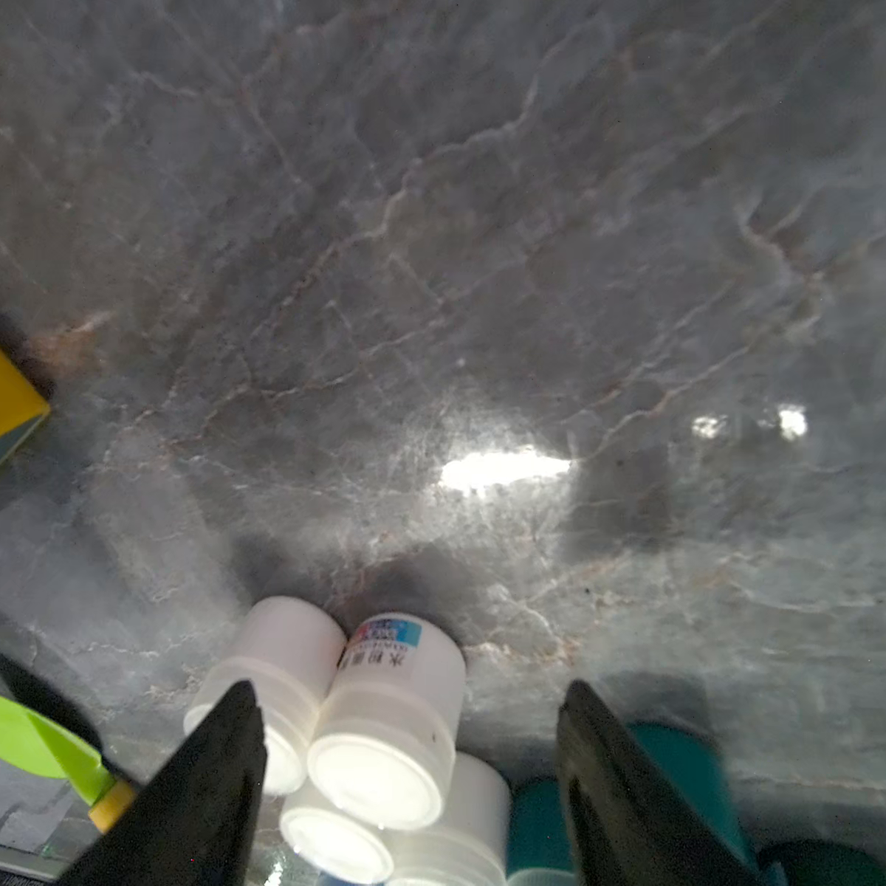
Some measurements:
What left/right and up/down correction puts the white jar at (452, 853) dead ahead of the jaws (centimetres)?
right by 1.3 cm, then down by 6.8 cm
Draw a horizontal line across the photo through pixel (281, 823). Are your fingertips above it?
yes
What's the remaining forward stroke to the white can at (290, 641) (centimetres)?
~3.3 cm
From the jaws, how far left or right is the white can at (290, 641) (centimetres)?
left by 3.1 cm
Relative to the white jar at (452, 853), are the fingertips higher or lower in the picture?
higher
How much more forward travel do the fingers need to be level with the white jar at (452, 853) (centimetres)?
~1.1 cm
